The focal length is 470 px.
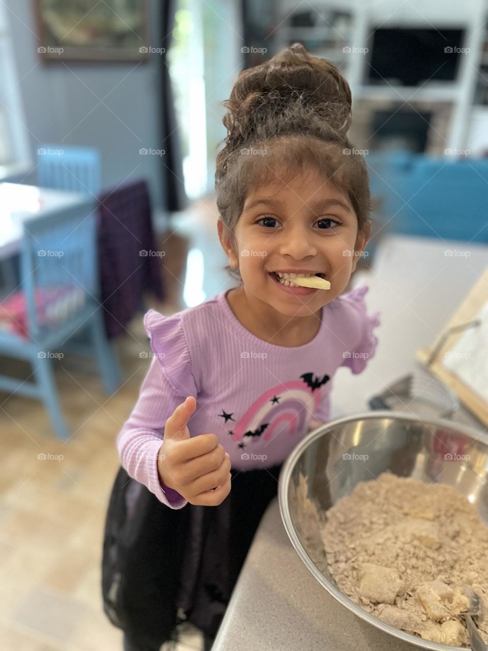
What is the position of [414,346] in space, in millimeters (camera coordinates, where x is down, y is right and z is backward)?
(40, 321, -888)

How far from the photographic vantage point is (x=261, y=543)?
496 millimetres

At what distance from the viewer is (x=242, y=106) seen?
41 cm

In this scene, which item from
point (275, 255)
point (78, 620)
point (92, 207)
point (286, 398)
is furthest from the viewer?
point (92, 207)

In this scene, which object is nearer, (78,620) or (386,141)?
(78,620)

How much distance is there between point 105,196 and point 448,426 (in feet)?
4.31

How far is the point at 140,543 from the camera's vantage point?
0.55 meters

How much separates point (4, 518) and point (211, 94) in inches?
85.0

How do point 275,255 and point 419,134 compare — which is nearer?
point 275,255

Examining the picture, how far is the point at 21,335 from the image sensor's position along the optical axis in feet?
4.67

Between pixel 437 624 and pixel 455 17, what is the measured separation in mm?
5441

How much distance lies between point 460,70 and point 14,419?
4943mm

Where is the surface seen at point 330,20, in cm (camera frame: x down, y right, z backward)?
(-295, 83, -457)

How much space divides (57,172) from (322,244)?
1870mm

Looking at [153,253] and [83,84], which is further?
[83,84]

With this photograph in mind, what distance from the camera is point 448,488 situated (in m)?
0.57

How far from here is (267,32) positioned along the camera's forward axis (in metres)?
4.64

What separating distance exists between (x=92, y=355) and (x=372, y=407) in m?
1.28

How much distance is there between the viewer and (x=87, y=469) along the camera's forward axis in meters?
1.41

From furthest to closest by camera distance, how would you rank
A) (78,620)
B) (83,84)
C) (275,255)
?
(83,84), (78,620), (275,255)

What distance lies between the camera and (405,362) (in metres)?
0.85

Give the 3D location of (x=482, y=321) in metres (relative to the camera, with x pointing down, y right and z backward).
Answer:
(-0.01, 0.39, -0.78)

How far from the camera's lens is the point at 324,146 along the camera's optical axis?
409 millimetres
